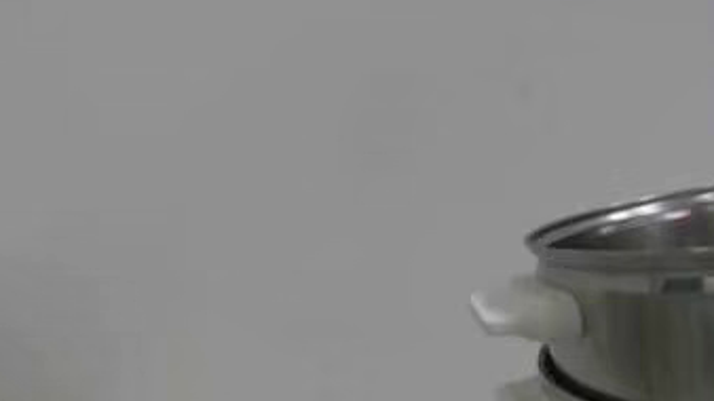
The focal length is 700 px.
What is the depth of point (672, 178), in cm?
63.9
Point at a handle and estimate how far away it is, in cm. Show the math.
Location: (524, 309)
Edge pixels: (472, 308), (577, 308)
Size in the image = 577 − 472 = 105 px
Real size ≈ 5.4 cm
Distance = focal length × real size ÷ size in the image = 700 × 5.4 ÷ 105 = 36.0 cm
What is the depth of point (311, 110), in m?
0.660
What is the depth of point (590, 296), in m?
0.319
